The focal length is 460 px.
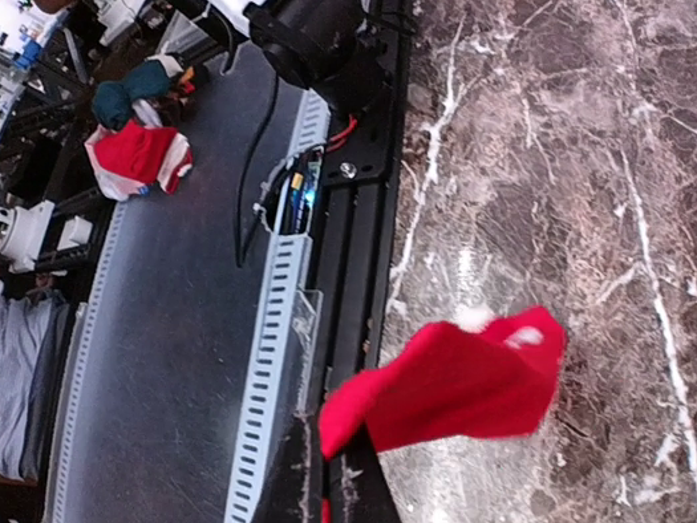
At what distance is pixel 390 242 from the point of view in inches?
14.16

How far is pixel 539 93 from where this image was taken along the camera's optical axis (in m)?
0.328

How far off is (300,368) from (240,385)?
0.224ft

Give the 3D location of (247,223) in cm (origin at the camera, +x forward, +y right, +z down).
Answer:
(46.0, -10.4, -3.9)

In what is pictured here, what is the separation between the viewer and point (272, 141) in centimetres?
48.5

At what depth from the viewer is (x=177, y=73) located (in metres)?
0.646

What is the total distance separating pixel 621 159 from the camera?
0.904 feet

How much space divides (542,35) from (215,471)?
0.486 meters

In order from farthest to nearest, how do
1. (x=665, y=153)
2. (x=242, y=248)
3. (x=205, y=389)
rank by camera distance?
(x=242, y=248) > (x=205, y=389) > (x=665, y=153)

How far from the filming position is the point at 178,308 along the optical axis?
0.476m

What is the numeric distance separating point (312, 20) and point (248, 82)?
0.283 m

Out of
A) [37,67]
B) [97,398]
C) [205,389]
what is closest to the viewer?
[205,389]

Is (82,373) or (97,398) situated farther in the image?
(82,373)

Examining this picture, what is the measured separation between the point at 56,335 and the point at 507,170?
91.2 cm

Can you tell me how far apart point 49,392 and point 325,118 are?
2.612 ft

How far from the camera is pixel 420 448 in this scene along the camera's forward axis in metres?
0.288

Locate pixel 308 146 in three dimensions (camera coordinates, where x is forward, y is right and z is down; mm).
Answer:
(447, -39, -116)

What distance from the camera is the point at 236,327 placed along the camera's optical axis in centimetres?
41.4

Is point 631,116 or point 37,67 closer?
point 631,116

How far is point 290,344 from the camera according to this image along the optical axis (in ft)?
1.224

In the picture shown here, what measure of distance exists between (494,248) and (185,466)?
34.2 cm

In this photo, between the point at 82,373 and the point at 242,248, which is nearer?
the point at 242,248

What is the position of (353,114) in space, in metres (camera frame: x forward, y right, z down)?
(0.407, 0.006, -0.136)
